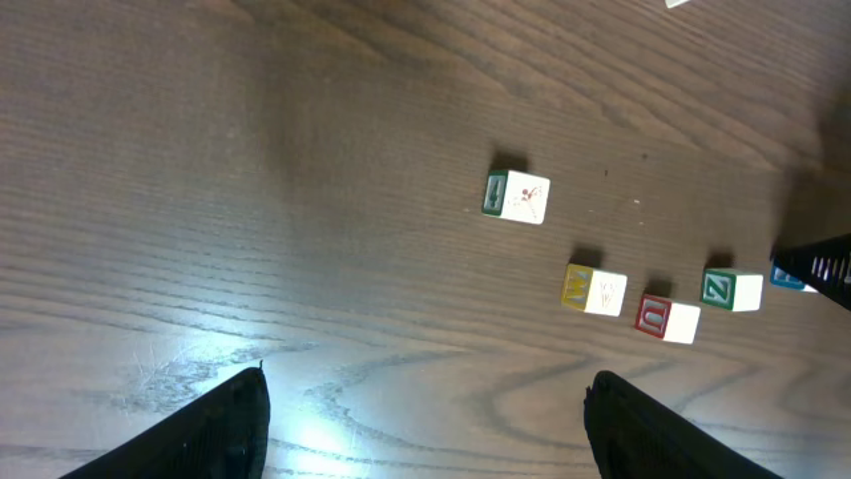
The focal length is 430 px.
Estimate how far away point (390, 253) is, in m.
0.278
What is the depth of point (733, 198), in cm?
36.9
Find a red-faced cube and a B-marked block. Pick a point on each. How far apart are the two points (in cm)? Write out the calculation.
Red-faced cube: at (669, 318), depth: about 32.0 cm
B-marked block: at (595, 286), depth: about 29.6 cm
Offset across the image: about 7.1 cm
Depth offset = 32.0 - 29.6 = 2.4 cm
Total distance = sqrt(offset across the image^2 + depth offset^2) = sqrt(7.1^2 + 2.4^2) = 7.5 cm
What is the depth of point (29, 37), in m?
0.208
